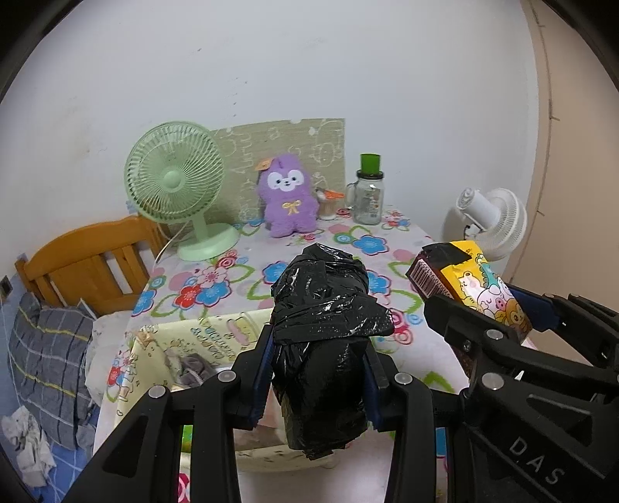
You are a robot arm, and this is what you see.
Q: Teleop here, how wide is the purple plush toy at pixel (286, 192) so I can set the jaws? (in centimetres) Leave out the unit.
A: 12.1
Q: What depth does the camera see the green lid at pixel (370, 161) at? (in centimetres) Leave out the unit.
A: 53.3
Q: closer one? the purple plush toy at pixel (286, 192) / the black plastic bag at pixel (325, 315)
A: black plastic bag
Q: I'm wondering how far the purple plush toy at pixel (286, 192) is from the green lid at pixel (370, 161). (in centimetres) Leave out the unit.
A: 22.3
